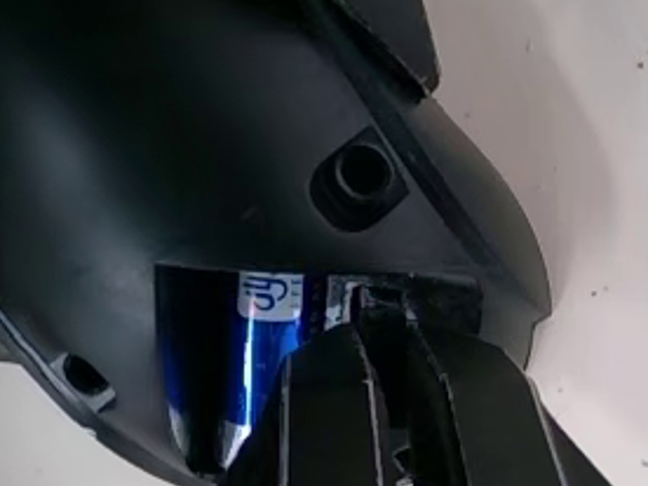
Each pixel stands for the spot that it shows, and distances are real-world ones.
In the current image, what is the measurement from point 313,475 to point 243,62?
4.3cm

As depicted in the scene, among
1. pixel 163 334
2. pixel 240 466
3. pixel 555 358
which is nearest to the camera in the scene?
pixel 240 466

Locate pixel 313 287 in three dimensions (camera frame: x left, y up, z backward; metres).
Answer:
(0.001, -0.005, -0.103)

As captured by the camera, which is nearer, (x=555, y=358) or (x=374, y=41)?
(x=374, y=41)

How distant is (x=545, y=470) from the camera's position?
0.07 metres

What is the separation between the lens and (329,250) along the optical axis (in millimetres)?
93

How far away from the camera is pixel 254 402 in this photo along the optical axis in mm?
108

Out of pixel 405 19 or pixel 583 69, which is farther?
pixel 583 69

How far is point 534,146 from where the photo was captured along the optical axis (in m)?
0.11

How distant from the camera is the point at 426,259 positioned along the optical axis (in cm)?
9.5

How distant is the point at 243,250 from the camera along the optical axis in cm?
9.4

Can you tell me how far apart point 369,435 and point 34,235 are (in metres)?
0.04

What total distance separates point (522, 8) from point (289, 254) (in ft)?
0.14

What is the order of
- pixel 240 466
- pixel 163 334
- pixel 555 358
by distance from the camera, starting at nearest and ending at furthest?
pixel 240 466 < pixel 163 334 < pixel 555 358

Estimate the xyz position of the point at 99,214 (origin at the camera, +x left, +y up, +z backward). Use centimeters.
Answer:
(2.4, 0.3, -9.6)

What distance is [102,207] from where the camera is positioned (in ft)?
0.31

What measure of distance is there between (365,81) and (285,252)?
1.9cm

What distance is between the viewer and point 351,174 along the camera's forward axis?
9.2 cm

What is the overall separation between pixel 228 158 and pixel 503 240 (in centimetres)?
3.1

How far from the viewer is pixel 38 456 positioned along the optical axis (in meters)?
0.14

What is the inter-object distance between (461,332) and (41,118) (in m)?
0.05

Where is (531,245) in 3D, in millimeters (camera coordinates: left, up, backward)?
(-24, 0, -107)
